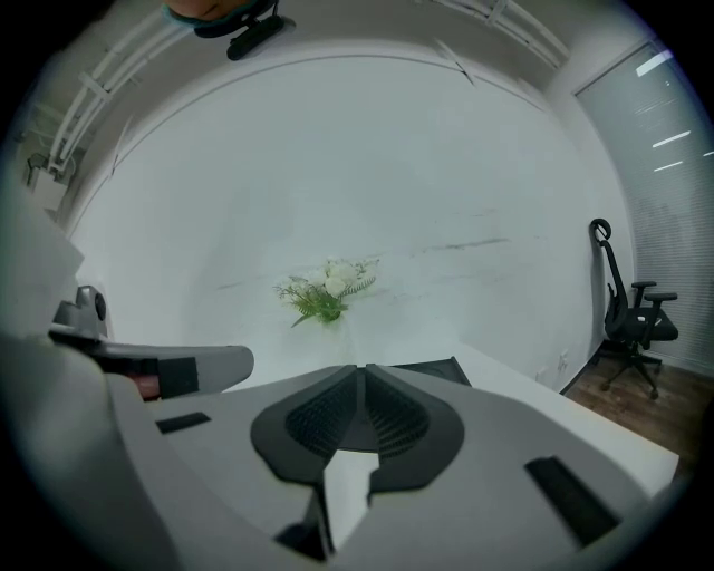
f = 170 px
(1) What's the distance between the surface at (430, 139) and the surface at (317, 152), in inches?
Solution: 15.4 inches.
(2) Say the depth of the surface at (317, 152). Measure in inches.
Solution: 17.2 inches.
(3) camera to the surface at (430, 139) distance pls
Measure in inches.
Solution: 18.1 inches.
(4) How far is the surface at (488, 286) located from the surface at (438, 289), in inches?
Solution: 7.6 inches.
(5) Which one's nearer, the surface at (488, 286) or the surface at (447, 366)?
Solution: The surface at (447, 366).
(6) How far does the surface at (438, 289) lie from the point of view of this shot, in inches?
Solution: 18.5 inches.
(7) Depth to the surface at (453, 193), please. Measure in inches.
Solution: 18.4 inches.
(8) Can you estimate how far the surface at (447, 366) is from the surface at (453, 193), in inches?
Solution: 20.0 inches.
